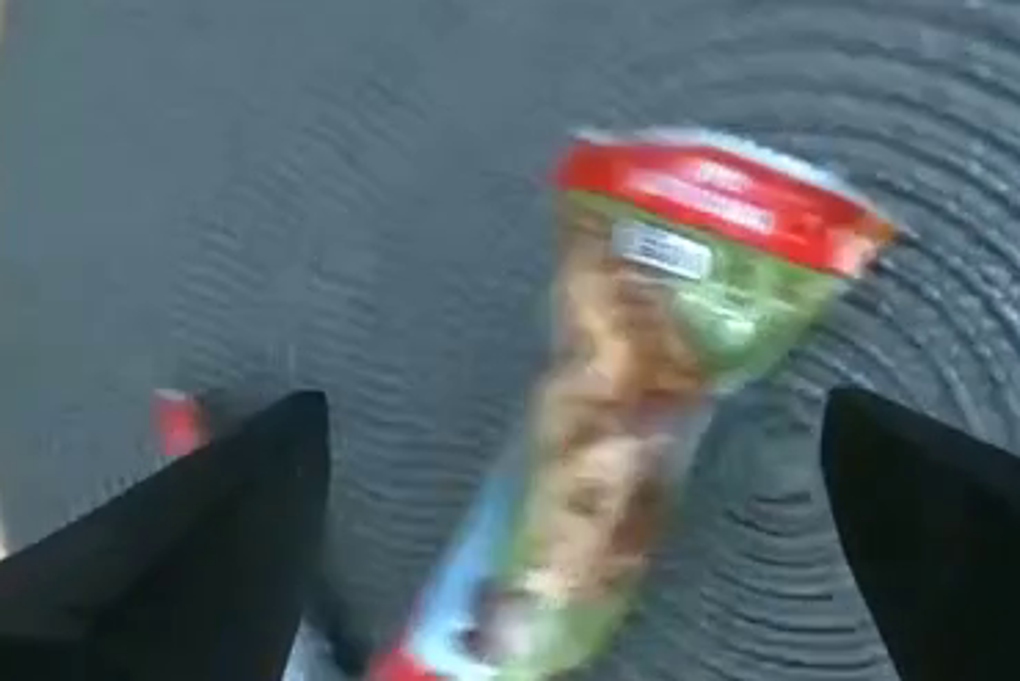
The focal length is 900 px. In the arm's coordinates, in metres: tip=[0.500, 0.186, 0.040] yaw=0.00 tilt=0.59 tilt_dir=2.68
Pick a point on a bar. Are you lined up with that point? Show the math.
Bar: at (660, 323)
Going straight down, the gripper lands at: (593, 414)
Offset right in the image: about 0.008 m
Offset up in the image: about 0.012 m
Image right, in the arm's axes = (cos(yaw), sin(yaw)) = (cos(0.00), sin(0.00)) = (1.000, 0.000)
Image up, in the arm's axes = (-sin(yaw), cos(yaw)) = (0.000, 1.000)
Move = offset right * image right + offset up * image up = 0.008 * (1.000, 0.000) + 0.012 * (0.000, 1.000) = (0.008, 0.012) m
Target = tip + move = (0.500, 0.186) + (0.008, 0.012) = (0.508, 0.198) m
Length of the move = sqrt(0.008^2 + 0.012^2) = 0.014 m
Lined up (within 0.02 m)? 0.014 < 0.02, so yes
